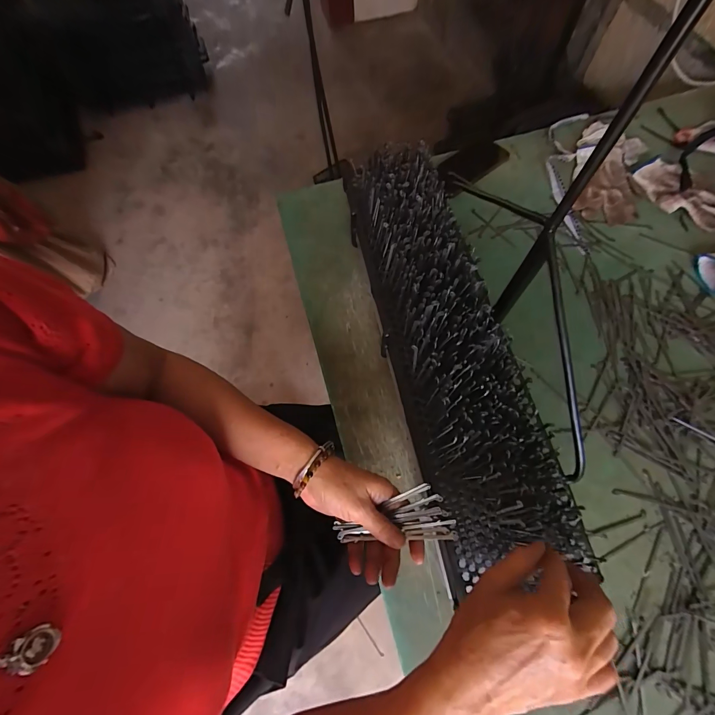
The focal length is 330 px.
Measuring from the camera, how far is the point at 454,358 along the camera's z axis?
36.4 centimetres

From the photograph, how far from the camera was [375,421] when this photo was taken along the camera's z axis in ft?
1.536

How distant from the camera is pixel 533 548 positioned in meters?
0.273

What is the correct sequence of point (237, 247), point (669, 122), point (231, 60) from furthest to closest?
point (231, 60) → point (237, 247) → point (669, 122)

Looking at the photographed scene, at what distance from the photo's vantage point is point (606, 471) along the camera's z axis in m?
0.430

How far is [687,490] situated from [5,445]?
66.0 cm

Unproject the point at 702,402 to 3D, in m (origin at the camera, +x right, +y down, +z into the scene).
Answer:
(0.478, 0.062, 0.457)

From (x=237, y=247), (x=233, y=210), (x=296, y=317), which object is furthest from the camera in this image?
(x=233, y=210)

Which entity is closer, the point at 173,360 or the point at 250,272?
the point at 173,360

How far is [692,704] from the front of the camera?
1.122 ft

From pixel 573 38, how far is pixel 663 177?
0.819m

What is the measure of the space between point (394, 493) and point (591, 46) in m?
1.507

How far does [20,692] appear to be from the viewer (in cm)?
14.6

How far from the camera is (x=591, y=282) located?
0.547 m

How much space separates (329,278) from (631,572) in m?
0.564

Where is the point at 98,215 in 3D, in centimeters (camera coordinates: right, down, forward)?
(-134.9, -73.9, 171.6)

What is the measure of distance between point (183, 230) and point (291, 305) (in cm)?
66.0

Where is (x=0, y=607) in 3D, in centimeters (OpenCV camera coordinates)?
(-16.1, 11.3, 14.9)

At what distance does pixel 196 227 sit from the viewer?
1.459 metres

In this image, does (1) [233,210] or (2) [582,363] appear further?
(1) [233,210]

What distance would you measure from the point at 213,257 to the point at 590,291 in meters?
1.345

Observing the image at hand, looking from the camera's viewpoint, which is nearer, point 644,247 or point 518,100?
point 644,247

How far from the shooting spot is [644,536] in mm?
403
